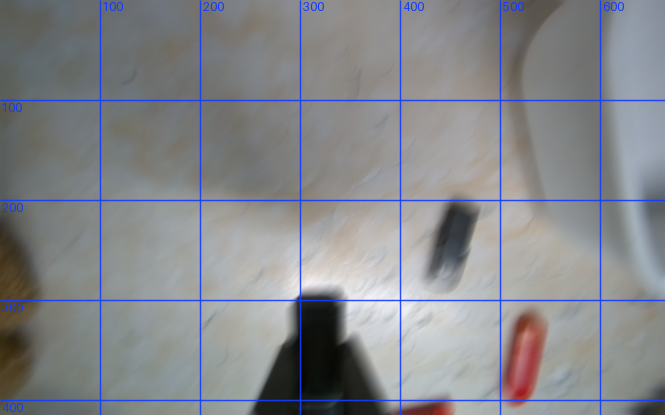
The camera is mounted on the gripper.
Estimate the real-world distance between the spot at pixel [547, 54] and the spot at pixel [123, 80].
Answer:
24.7 cm
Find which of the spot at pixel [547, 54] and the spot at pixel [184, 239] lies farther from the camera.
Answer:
the spot at pixel [184, 239]
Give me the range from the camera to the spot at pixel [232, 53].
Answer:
15.6 cm
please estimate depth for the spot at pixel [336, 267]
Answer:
17.9 cm
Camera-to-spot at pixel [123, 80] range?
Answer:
15.8 cm
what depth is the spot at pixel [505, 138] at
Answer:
16.5 cm
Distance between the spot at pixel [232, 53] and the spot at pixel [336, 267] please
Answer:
14.9 cm
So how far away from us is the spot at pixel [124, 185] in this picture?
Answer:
16.9 cm
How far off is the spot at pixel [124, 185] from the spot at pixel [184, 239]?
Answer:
5.3 cm
